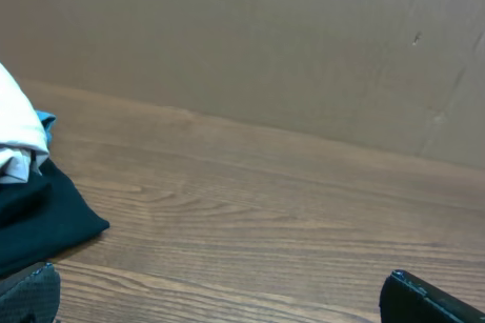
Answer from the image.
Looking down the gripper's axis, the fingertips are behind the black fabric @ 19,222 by 0.156 m.
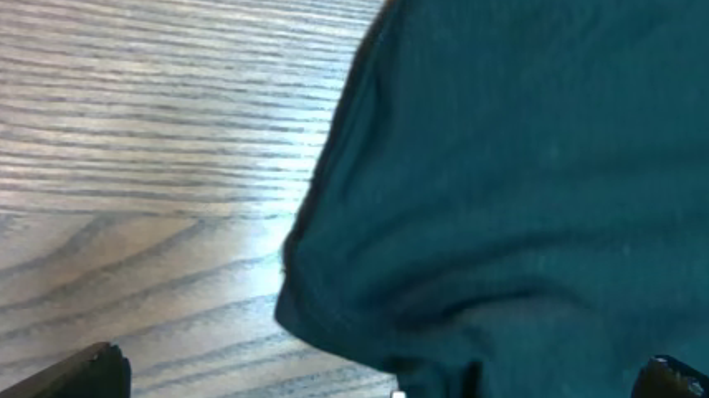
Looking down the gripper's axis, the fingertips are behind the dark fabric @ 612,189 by 0.142 m.
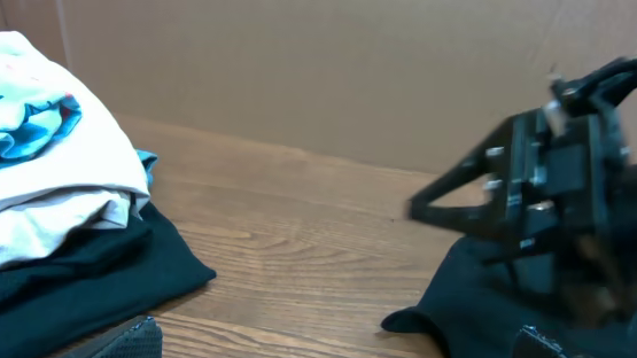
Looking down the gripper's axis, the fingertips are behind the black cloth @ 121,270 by 0.158 m.
